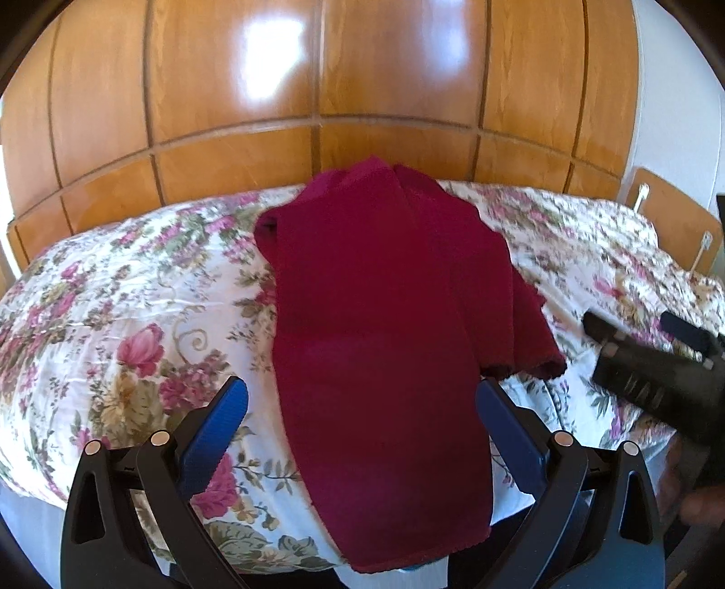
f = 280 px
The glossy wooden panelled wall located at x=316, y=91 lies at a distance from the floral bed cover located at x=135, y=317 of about 518 mm.
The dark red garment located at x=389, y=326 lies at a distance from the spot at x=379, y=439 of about 69 mm.
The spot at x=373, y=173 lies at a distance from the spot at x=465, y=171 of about 382 mm.
